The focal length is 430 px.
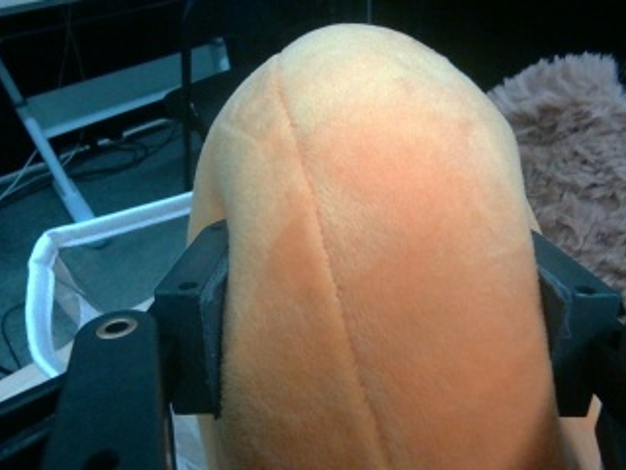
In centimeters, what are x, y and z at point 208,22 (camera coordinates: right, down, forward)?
(-22.2, -45.0, 90.5)

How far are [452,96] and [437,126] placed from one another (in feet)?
0.033

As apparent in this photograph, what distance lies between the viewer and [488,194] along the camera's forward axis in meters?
0.075

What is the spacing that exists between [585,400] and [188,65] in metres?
1.041

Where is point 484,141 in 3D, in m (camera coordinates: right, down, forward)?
(0.033, -0.018, 0.080)

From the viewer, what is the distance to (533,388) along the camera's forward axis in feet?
0.229

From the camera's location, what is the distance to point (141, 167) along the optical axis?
1.801 meters

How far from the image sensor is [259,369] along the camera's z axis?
0.073 m

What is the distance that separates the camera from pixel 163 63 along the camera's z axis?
1649mm

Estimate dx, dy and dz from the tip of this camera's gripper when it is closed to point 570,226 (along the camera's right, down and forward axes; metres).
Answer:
(0.082, -0.011, 0.040)

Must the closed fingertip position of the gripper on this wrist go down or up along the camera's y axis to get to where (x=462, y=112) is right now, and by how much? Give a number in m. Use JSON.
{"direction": "up", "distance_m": 0.031}

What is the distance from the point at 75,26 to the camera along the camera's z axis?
1.530 metres

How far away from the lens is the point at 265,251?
7.6 centimetres

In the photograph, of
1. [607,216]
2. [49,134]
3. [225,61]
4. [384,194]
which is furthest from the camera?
[225,61]

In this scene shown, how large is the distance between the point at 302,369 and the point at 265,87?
2.22 inches

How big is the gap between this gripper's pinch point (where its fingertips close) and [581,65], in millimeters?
138

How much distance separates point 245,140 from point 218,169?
10 millimetres

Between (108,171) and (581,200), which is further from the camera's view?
(108,171)

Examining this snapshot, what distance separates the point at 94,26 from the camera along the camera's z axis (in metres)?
1.555

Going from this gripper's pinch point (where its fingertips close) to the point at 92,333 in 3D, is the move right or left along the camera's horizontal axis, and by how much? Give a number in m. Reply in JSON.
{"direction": "left", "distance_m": 0.048}

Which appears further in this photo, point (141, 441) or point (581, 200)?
point (581, 200)

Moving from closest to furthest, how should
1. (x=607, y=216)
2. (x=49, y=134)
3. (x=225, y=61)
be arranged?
(x=607, y=216)
(x=49, y=134)
(x=225, y=61)

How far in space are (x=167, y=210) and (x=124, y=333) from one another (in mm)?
120

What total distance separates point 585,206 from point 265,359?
5.48 inches

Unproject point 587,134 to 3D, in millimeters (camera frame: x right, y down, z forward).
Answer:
(110, -40, 165)

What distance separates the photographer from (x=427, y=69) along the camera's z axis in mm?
87
